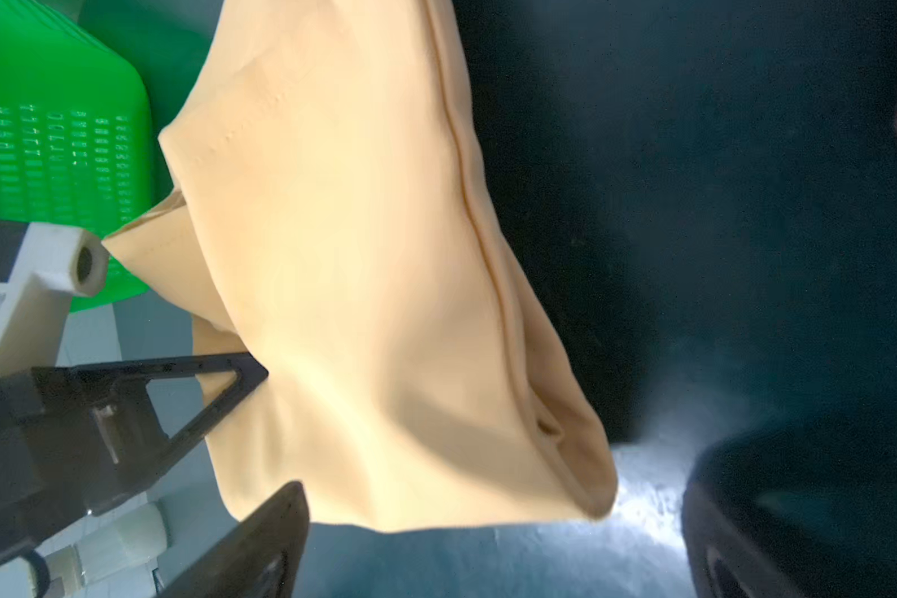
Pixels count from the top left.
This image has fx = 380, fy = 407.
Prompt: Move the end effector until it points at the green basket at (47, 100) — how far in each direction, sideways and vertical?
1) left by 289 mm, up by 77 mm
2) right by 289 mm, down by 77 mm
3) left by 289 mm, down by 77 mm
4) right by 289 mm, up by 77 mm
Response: 1

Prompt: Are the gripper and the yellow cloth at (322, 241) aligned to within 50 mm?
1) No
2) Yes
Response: 1

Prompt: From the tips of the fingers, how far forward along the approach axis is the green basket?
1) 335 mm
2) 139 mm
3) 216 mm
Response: 3

